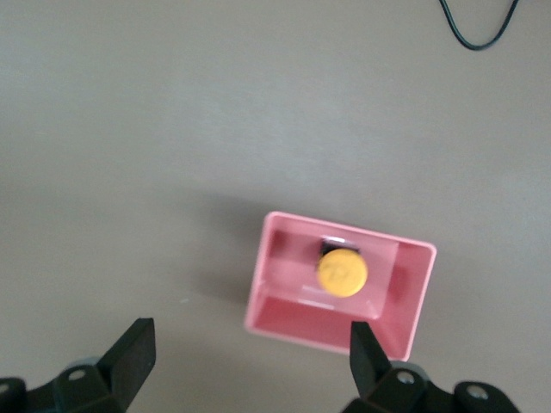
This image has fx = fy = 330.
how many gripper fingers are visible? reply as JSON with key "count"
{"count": 2}

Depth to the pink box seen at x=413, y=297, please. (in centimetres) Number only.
29.9

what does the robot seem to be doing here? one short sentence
It seems to be either placing the round object in the container or picking it out.

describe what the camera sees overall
A pink open-top tray sits on a plain grey surface with a round yellow-topped object inside it. Two black gripper fingers reach in from the bottom edge, one of them overlapping the tray. A dark cable loops in at the top right.

